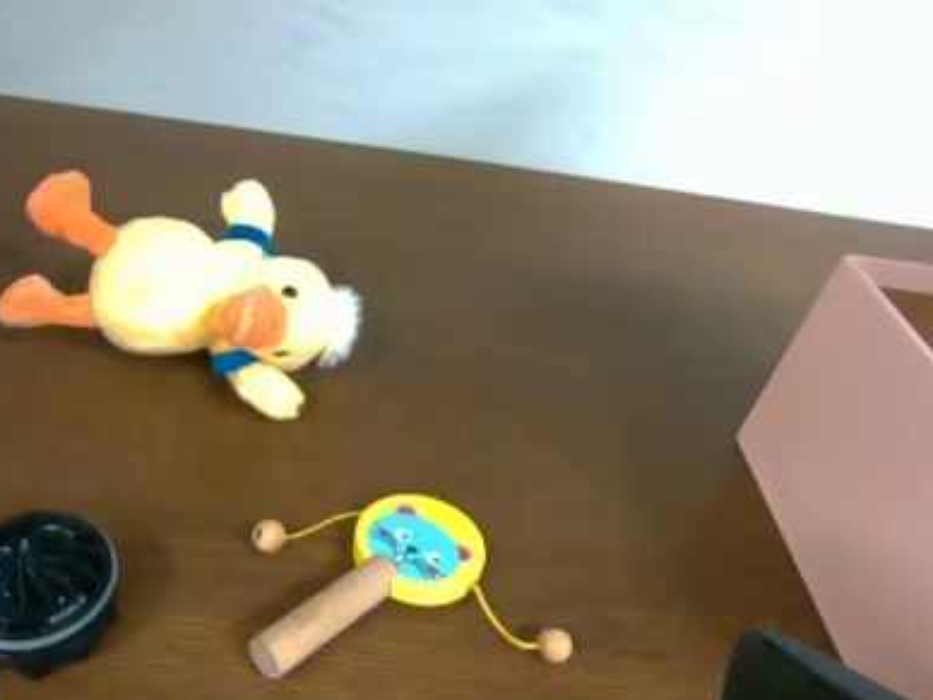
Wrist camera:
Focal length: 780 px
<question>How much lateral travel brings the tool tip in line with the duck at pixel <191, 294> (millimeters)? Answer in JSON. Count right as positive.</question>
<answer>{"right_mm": -73}</answer>
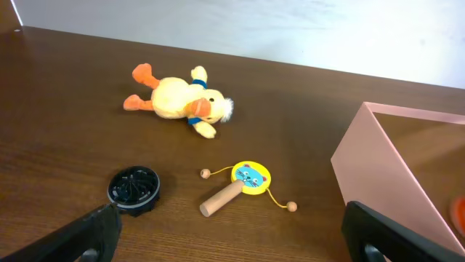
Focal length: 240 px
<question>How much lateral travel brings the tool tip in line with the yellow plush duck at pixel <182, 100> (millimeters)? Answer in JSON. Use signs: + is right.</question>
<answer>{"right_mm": -73}</answer>
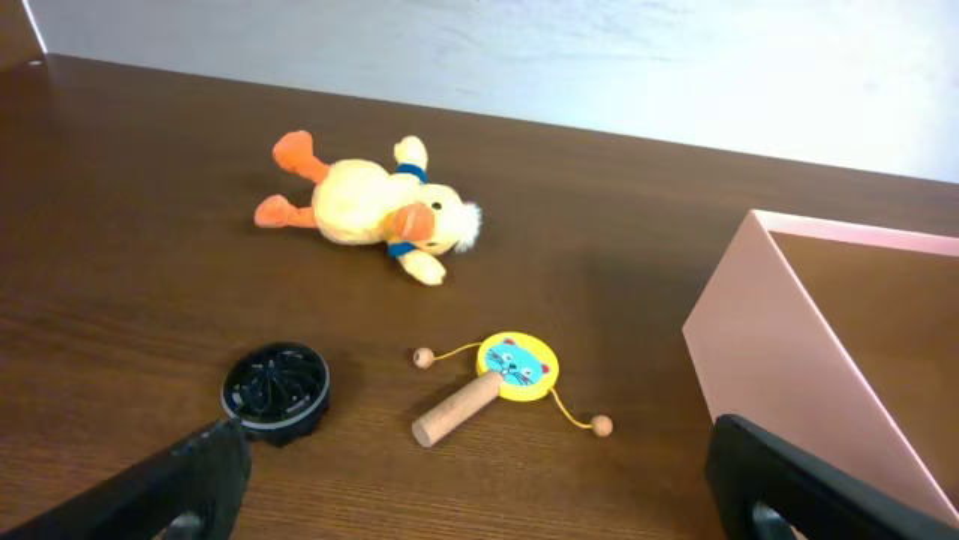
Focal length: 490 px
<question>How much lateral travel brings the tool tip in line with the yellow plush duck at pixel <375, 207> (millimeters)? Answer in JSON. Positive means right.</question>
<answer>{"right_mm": -73}</answer>
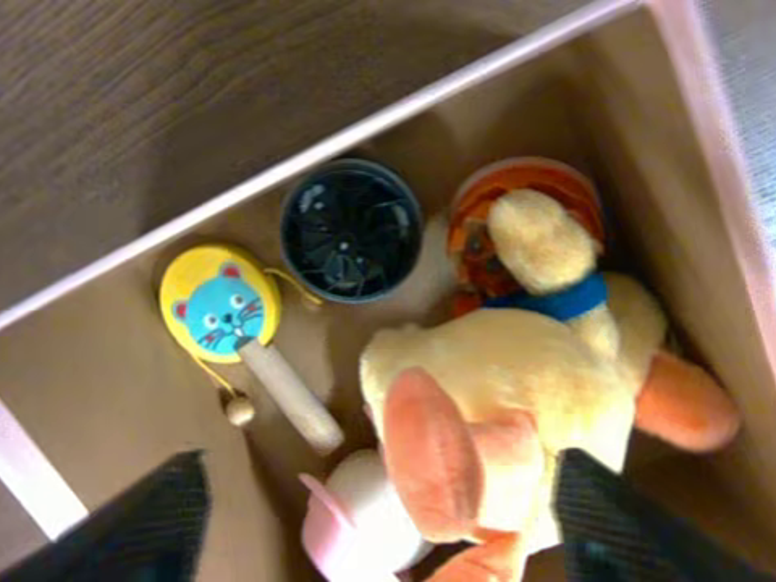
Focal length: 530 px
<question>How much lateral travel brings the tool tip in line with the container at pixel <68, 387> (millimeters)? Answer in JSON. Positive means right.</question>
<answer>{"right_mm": -95}</answer>
